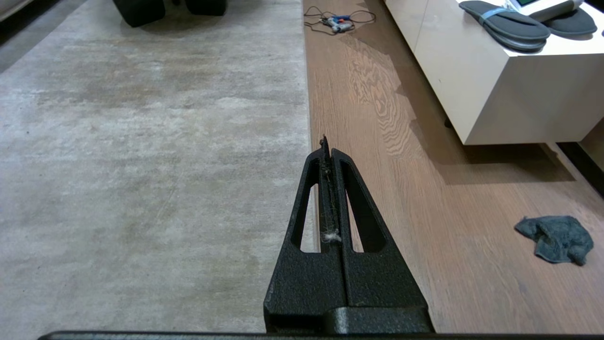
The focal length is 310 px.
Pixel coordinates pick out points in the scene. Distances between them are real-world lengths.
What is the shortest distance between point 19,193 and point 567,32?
1620 mm

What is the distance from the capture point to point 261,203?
3.033 ft

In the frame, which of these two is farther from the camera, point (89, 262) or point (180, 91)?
point (180, 91)

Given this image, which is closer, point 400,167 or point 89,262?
point 89,262

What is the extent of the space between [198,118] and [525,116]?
1.089 m

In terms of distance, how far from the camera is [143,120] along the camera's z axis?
1.180 m

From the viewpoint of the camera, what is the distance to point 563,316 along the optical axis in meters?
0.717

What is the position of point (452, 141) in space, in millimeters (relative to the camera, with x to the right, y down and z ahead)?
(542, -123, 1110)

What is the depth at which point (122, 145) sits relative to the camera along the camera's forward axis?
3.589 ft

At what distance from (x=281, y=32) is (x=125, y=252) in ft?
4.462

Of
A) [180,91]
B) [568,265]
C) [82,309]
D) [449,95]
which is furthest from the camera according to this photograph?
[180,91]

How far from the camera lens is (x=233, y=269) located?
789 mm

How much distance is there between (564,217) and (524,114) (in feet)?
0.988

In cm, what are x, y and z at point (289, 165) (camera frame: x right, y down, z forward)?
(-4.7, -3.6, 102.7)

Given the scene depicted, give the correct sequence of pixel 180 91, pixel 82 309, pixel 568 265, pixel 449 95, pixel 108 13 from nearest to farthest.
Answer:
pixel 82 309
pixel 568 265
pixel 449 95
pixel 180 91
pixel 108 13

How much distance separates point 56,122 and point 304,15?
4.547ft

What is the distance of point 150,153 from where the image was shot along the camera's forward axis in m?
1.067

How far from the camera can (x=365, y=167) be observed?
102.3cm

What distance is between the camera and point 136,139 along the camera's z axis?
1.113 meters

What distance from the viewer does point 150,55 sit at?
151.1cm

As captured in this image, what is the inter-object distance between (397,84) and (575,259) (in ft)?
2.894

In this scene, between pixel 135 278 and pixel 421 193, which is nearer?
pixel 135 278

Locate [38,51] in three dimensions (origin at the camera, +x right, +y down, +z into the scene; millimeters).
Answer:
(-1342, -633, 1537)
